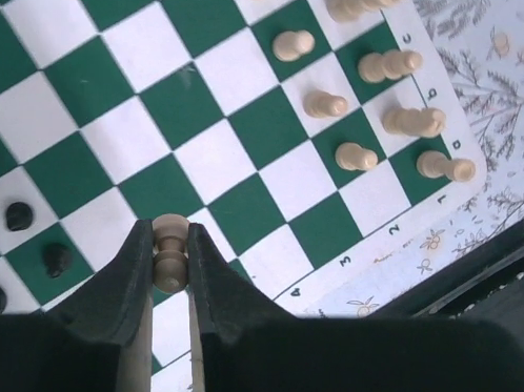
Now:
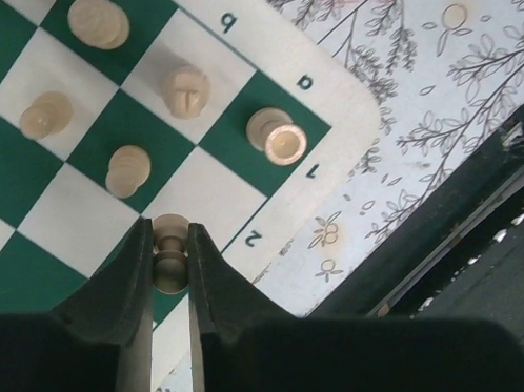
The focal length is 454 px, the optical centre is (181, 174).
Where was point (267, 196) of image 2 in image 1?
[412, 204]
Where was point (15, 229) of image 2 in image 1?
[257, 171]
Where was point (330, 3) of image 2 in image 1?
[483, 106]
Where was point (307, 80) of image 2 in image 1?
[458, 143]
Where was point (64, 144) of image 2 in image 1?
[314, 127]
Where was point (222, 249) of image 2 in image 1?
[374, 230]
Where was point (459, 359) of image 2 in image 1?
on the gripper
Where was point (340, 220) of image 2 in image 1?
[442, 235]
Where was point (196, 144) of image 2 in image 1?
[387, 157]
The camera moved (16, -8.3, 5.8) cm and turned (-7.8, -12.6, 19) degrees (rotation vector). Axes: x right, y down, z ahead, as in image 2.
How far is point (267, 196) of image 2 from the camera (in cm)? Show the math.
In image 1: (412, 204)
Lens distortion: small
Corrected for the turn = (412, 204) rotated by (7.8, 12.6, -19) degrees = (544, 34)
Parallax in x = 544 - 267 = 277 px
Pixels from centre = 544 - 181 = 363 px
Depth = (focal length * move right - pixels from centre * move ahead) / parallax = (454 * 16 - 363 * 5.8) / 277 = (7264 - 2105.4) / 277 = 5158.6 / 277 = 18.6 cm
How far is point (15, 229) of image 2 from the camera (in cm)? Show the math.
In image 1: (257, 171)
Lens distortion: small
Corrected for the turn = (257, 171) rotated by (7.8, 12.6, -19) degrees = (349, 63)
Parallax in x = 349 - 15 = 334 px
Pixels from centre = 349 - 181 = 168 px
Depth = (focal length * move right - pixels from centre * move ahead) / parallax = (454 * 16 - 168 * 5.8) / 334 = (7264 - 974.4) / 334 = 6289.6 / 334 = 18.8 cm
